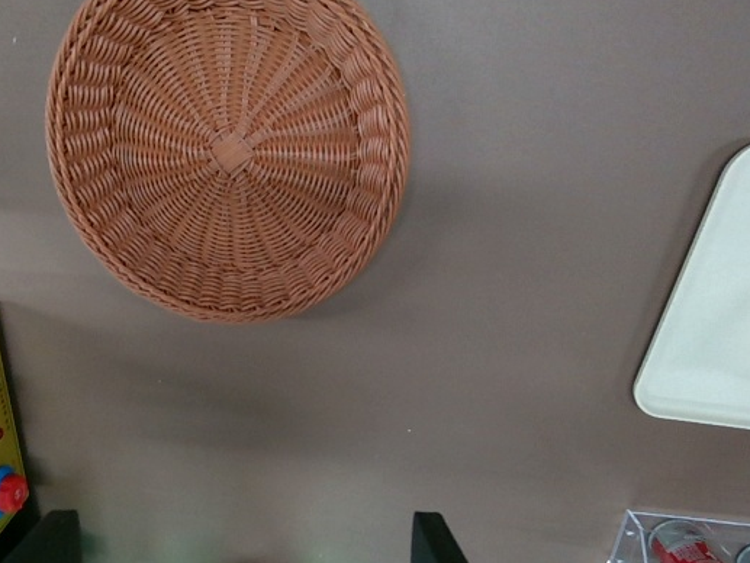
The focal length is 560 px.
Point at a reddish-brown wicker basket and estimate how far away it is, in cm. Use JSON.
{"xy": [228, 118], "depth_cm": 47.9}
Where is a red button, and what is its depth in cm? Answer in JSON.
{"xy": [13, 491], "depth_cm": 61.2}
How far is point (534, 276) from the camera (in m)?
0.520
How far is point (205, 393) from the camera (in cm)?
61.5
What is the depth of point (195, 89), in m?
0.473
